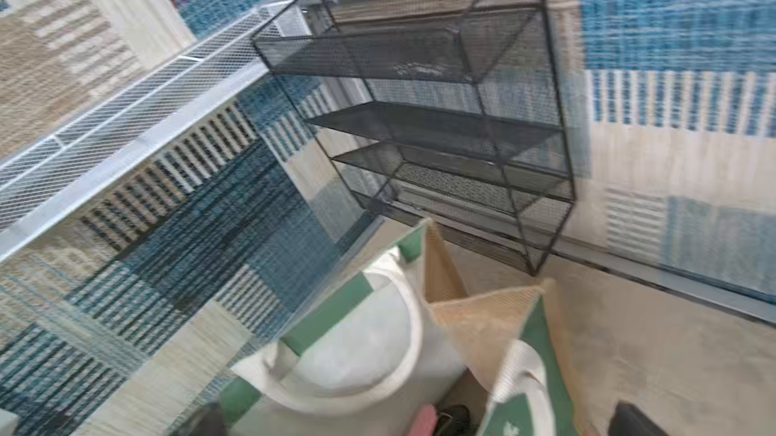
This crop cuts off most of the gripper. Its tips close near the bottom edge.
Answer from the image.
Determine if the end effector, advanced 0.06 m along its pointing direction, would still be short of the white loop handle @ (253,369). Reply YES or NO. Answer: YES
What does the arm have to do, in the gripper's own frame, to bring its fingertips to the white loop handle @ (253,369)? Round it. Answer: The gripper should go 13 cm to the left, 16 cm down and 16 cm forward.
